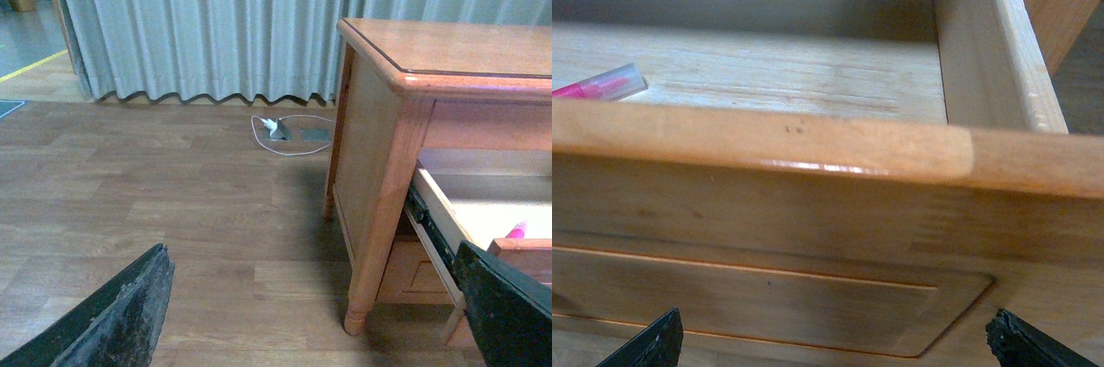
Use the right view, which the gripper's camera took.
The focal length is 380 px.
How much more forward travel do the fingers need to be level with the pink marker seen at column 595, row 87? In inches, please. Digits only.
6
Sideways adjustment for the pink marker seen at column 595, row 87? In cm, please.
13 to the left
